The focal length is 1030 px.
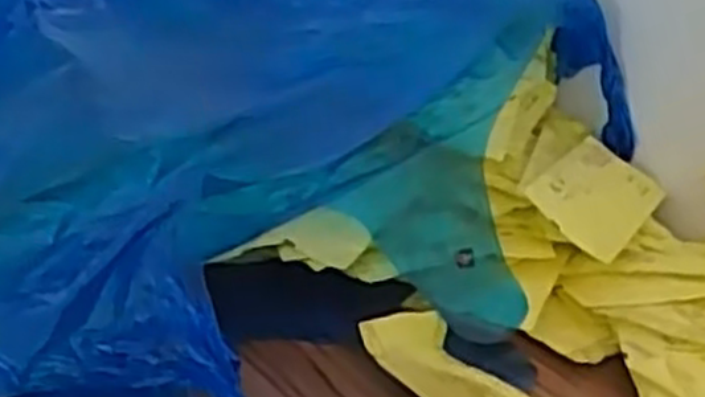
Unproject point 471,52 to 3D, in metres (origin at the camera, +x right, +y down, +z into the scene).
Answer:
(0.095, -0.117, 0.830)

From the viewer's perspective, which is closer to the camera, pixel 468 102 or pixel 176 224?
pixel 176 224

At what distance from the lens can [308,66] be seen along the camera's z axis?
85.7 centimetres

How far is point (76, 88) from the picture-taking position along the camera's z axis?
0.783m

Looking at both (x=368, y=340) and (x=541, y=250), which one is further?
(x=541, y=250)

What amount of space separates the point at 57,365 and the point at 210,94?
280 mm

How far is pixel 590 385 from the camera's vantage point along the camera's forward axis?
76.8 cm

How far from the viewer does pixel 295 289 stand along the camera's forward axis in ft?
2.505

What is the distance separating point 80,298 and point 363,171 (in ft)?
0.795

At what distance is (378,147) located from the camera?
0.776 metres

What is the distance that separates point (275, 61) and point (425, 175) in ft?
0.553

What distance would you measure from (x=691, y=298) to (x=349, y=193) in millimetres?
278

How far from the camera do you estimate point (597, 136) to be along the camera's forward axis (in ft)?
3.112

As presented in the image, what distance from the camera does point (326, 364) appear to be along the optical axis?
74.8cm

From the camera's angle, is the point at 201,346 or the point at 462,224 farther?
the point at 462,224

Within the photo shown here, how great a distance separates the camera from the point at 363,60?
2.739 feet

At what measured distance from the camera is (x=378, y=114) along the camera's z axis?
78.8 centimetres

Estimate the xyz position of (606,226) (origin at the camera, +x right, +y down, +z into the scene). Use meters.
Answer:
(0.202, 0.023, 0.827)

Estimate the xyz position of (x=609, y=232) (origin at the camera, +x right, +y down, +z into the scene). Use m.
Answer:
(0.204, 0.027, 0.827)

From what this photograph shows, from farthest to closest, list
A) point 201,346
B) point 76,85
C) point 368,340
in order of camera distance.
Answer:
point 76,85 > point 368,340 > point 201,346

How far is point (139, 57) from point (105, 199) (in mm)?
167

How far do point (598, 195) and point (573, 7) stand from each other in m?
0.159

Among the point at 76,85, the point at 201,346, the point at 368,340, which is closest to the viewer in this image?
the point at 201,346
